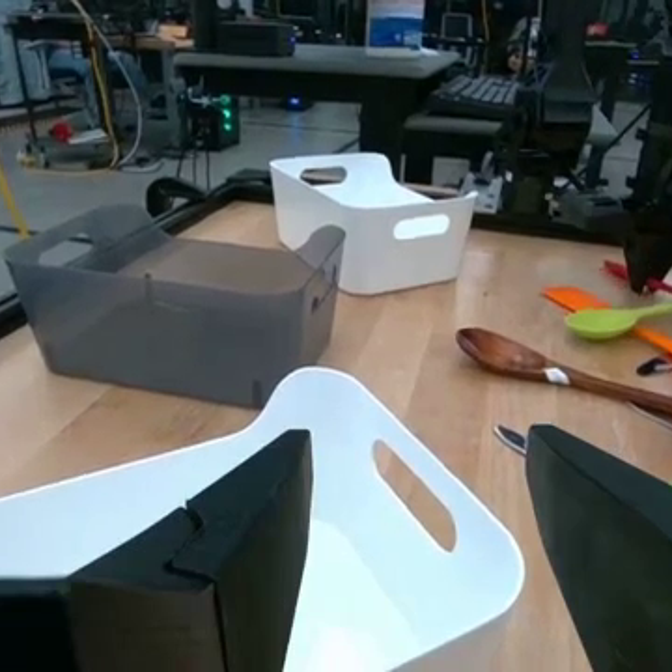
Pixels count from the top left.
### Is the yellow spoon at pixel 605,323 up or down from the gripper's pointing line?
Down

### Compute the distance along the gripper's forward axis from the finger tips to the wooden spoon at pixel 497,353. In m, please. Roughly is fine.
Approximately 0.30 metres

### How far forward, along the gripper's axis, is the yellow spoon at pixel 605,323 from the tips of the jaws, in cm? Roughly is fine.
Approximately 35 centimetres

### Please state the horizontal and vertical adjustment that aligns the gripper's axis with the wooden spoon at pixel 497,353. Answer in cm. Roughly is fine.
Right 9 centimetres, down 10 centimetres

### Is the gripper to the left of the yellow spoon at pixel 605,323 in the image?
Yes

